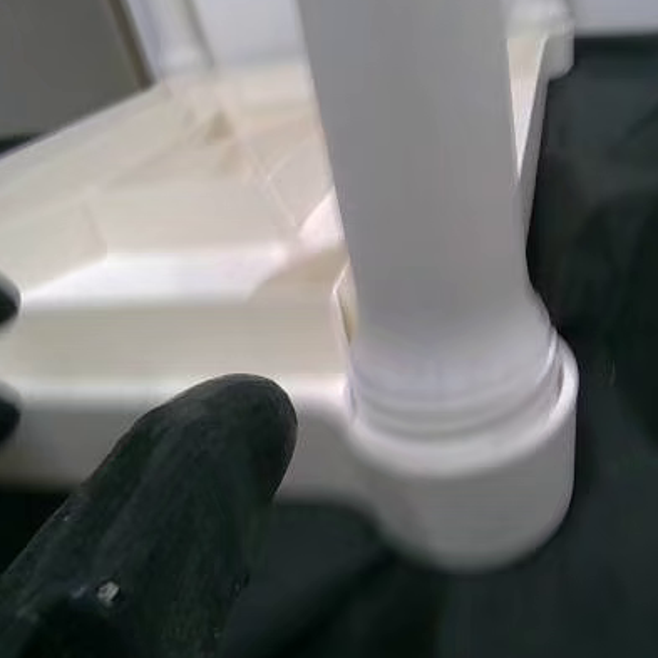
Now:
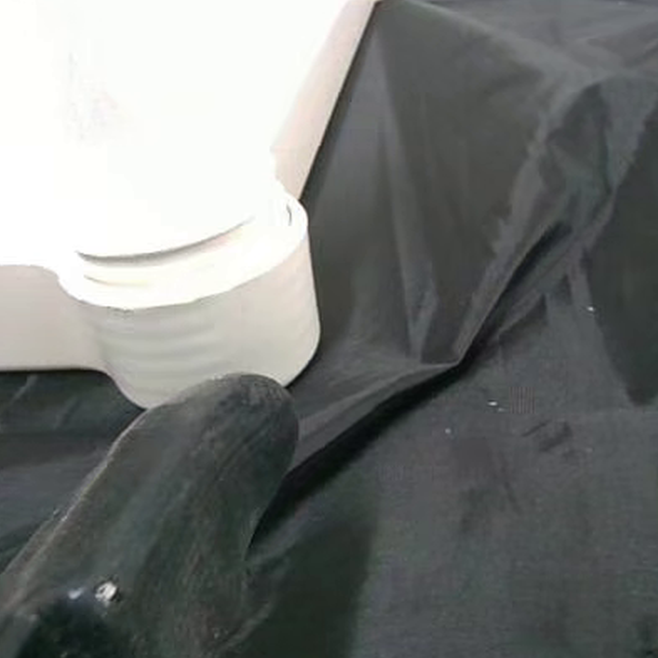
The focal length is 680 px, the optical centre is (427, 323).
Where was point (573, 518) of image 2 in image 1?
[607, 547]
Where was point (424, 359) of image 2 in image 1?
hidden
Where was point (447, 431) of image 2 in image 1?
hidden
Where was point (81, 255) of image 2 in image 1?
moved
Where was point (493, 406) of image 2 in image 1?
hidden
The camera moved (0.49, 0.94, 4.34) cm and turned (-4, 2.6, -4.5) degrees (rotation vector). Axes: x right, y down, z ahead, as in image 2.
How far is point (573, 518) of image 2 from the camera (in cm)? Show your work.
In image 1: (607, 547)
Lens distortion: small
With the camera's turn undone = (607, 547) rotated by (4, -2.6, 4.5) degrees = (555, 505)
Shift in x = 555 - 573 = -18 px
Pixels from centre = 555 - 427 = 128 px
Depth = (focal length * move right - pixels from centre * move ahead) / shift = (680 * 0.49 - 128 * 4.34) / (-18) = (333.2 - 555.52) / (-18) = -222.32 / (-18) = 12.4 cm
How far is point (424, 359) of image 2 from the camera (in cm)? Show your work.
In image 1: hidden, so can't triangulate
Depth ≈ 17.1 cm
